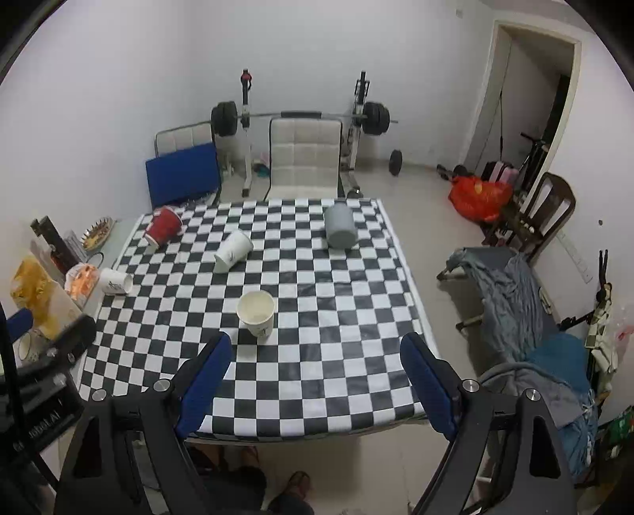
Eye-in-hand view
Question: In this photo, with respect to the grey cup seen at column 340, row 231, does the red cup seen at column 163, row 226 appear left or right?
(1) right (2) left
Answer: 2

Question: To bring the grey cup seen at column 340, row 231 to the white cup seen at column 233, row 251, should the robot move it toward the left or the right side of the image?
(1) left (2) right
Answer: 1

Question: Is the white cup seen at column 233, row 251 narrow enough relative to a 4cm gripper opening?
(1) Yes (2) No
Answer: 2

Question: In terms of width, is the grey cup seen at column 340, row 231 smaller than 4cm?
(1) No (2) Yes
Answer: 1

